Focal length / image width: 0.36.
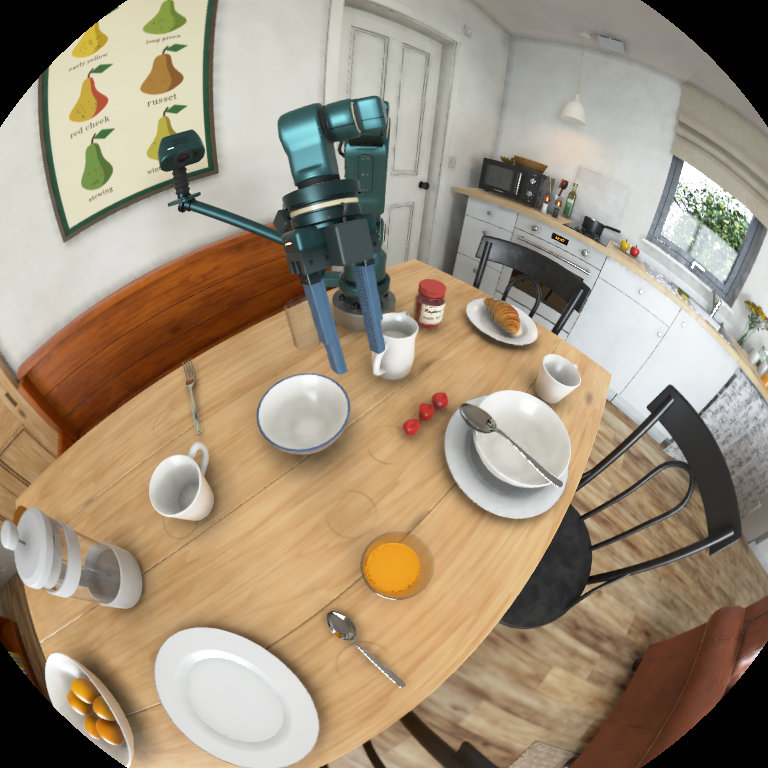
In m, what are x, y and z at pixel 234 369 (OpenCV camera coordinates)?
(-0.303, -0.029, 0.509)

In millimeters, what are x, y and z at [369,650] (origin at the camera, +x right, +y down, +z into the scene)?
(-17, 320, 225)

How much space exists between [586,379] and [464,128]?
1819 millimetres

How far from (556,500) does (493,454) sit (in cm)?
13.1

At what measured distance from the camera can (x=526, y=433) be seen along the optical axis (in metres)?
0.43

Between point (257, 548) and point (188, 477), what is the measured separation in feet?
0.50

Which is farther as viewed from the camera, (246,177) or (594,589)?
(246,177)

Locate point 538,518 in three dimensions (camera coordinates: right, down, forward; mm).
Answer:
(237, 206, 347)

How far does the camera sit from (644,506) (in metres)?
1.00

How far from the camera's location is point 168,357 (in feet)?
2.88

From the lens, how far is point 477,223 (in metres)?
1.59

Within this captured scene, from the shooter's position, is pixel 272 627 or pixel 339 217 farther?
pixel 272 627

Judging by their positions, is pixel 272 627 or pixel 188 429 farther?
pixel 188 429

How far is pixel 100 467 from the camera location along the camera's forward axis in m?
0.32

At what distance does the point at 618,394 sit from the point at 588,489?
764 millimetres

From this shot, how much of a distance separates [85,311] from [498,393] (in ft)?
4.02

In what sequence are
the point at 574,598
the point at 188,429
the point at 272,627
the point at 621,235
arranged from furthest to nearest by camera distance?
the point at 621,235, the point at 574,598, the point at 188,429, the point at 272,627

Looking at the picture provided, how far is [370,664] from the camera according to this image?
0.21 meters

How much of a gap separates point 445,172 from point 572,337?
4.453 feet

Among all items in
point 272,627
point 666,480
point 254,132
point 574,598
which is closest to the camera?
point 272,627

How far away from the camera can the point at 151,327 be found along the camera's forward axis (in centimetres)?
75.8

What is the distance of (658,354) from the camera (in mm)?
1079

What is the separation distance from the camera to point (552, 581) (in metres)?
0.49
